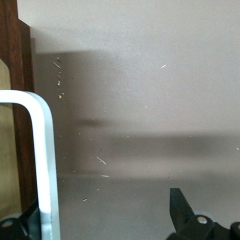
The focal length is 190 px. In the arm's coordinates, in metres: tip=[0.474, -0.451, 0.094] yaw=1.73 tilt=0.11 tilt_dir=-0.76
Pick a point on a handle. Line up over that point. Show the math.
Handle: at (45, 165)
Going straight down, the gripper lands at: (125, 155)
Error right in the picture ≈ -0.033 m
Error up in the picture ≈ 0.045 m (measured in the arm's xy plane; from this camera angle, the point appears below the landing spot)
Picture right, in the arm's axes = (cos(yaw), sin(yaw)) = (cos(1.73), sin(1.73)) = (-0.159, 0.987)
Picture up, in the arm's axes = (-sin(yaw), cos(yaw)) = (-0.987, -0.159)
Move = error right · picture right + error up · picture up = -0.033 · (-0.159, 0.987) + 0.045 · (-0.987, -0.159) = (-0.039, -0.040) m
Goal = tip + move = (0.474, -0.451) + (-0.039, -0.040) = (0.435, -0.491) m
Length of the move = √((-0.039)² + (-0.040)²) = 0.056 m
Lined up before the move (within 0.02 m)? 0.056 ≥ 0.02, so no
